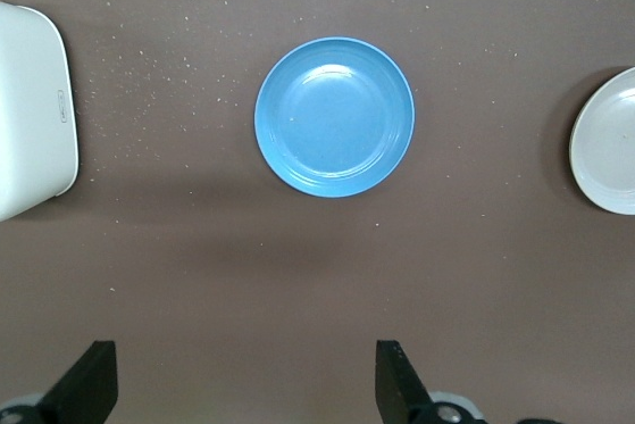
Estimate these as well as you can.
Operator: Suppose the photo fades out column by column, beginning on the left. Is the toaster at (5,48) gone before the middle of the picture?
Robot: Yes
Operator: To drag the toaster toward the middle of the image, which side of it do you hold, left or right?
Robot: Right
